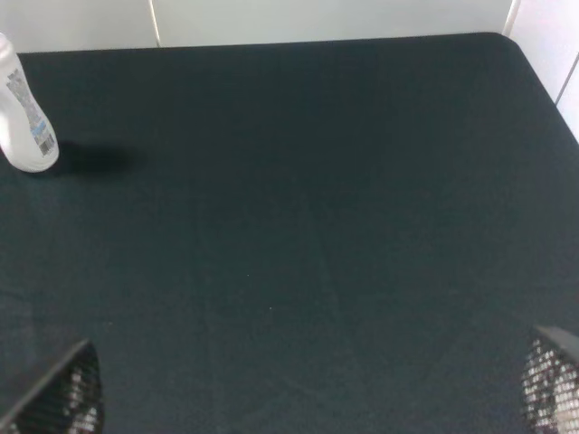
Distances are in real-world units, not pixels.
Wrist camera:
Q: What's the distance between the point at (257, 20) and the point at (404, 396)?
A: 17.3 in
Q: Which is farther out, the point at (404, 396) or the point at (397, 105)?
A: the point at (397, 105)
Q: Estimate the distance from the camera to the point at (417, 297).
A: 16.7 in
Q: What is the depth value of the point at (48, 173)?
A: 19.6 in
